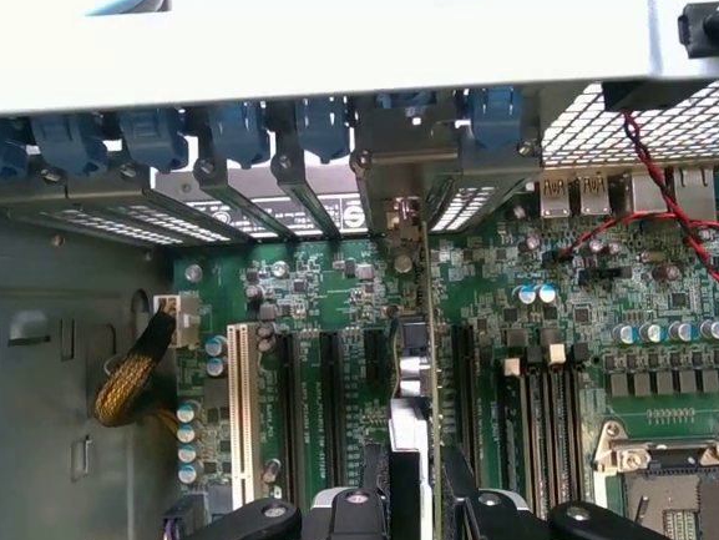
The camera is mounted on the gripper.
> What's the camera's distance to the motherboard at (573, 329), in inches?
About 8.9 inches
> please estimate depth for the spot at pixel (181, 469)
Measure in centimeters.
About 22.5 centimeters
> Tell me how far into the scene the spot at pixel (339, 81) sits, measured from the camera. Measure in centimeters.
About 8.4 centimeters
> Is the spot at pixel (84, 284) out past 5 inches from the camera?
Yes
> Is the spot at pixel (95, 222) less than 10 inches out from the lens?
Yes
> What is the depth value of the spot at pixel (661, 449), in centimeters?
About 21.8 centimeters
